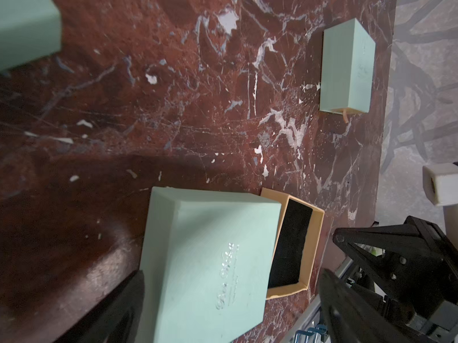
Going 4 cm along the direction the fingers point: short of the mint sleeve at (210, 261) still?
No
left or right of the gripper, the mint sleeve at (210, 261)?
Left
